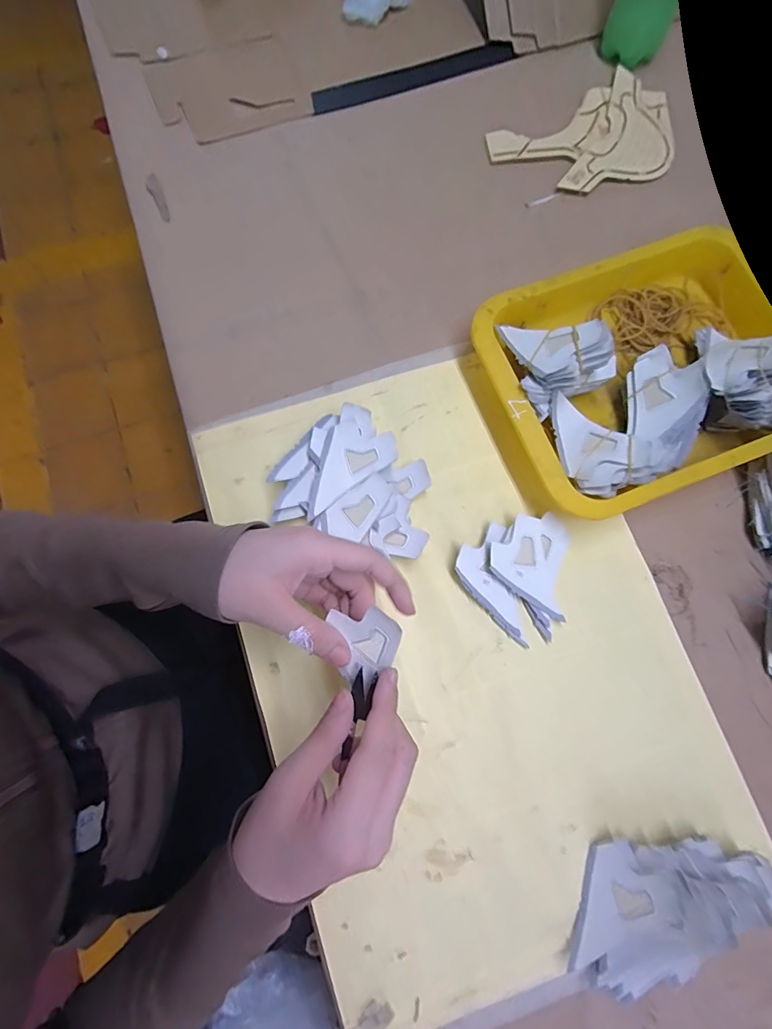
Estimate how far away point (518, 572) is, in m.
0.334
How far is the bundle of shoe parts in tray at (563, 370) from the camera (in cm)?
35.6
